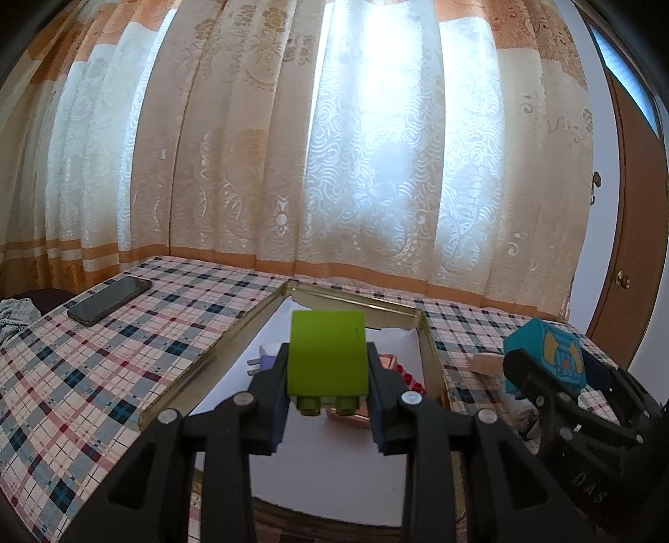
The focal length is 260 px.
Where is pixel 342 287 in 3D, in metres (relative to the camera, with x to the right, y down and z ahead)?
(0.030, 0.003, 0.505)

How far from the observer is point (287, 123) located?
39.7cm

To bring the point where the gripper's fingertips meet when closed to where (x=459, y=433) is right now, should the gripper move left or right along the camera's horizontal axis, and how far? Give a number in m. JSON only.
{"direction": "right", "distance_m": 0.041}

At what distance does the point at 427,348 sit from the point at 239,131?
49.4 cm

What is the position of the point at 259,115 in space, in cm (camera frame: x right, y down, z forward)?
(-13.0, -32.7, 40.1)

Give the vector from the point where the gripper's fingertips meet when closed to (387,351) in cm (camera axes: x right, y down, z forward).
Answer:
(7.7, 4.8, 17.9)

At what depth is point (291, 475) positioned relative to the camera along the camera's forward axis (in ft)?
0.456

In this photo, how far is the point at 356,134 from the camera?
1.433 feet

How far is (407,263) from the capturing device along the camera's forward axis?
502 millimetres

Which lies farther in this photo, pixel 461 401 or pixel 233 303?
pixel 233 303

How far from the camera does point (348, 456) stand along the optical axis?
0.530ft

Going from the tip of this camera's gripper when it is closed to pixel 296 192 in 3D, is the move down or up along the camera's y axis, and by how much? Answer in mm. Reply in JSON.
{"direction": "up", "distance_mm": 209}

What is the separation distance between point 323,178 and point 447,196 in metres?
0.245

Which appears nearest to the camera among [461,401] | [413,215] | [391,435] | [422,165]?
[391,435]

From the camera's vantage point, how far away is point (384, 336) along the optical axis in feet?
1.106

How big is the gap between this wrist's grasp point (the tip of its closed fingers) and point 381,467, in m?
0.111

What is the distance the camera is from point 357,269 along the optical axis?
1.743 ft

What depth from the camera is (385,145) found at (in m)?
0.434

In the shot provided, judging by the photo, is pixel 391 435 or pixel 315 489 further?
pixel 315 489

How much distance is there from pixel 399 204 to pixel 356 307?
23.4 centimetres

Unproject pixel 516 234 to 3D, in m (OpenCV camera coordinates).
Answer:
(0.421, -0.115, 0.446)

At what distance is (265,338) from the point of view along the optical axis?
11.15 inches

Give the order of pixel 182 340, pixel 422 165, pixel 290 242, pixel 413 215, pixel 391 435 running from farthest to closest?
pixel 290 242, pixel 413 215, pixel 422 165, pixel 182 340, pixel 391 435

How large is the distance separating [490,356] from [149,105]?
77.0 centimetres

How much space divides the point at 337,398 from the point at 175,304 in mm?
340

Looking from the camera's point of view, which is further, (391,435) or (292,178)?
(292,178)

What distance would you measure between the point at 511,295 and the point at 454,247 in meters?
0.212
